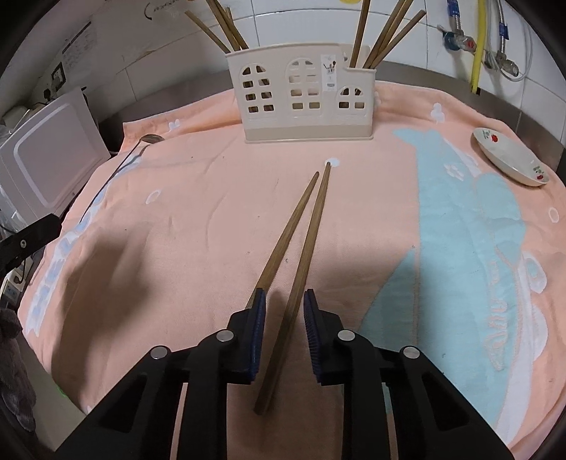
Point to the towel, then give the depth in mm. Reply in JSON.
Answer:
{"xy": [184, 219], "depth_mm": 205}

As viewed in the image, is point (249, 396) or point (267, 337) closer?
point (249, 396)

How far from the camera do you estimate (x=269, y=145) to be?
0.285 m

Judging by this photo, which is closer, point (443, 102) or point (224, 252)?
point (224, 252)

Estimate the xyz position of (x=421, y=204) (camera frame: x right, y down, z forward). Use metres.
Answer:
(0.136, -0.036, 0.180)

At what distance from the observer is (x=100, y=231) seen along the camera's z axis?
21.9 cm

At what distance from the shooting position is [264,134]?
0.287 meters

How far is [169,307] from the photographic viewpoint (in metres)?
0.144

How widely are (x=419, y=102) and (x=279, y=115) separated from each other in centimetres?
28.3

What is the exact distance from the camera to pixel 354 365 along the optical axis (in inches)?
2.40

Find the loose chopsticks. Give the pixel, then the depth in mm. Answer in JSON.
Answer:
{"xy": [307, 250], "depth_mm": 161}

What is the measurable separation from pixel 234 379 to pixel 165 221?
0.192 m

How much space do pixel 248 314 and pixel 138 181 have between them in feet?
0.964

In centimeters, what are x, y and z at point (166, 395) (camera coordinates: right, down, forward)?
(-3.8, 5.1, 5.1)

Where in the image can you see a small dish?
(509, 155)

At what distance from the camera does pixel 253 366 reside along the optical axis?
68 millimetres

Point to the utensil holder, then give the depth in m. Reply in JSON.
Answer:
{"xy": [304, 95], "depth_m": 0.233}

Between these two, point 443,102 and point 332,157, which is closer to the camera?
point 332,157

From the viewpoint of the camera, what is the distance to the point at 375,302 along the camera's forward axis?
129 mm

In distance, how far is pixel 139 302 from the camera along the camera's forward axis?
0.148m
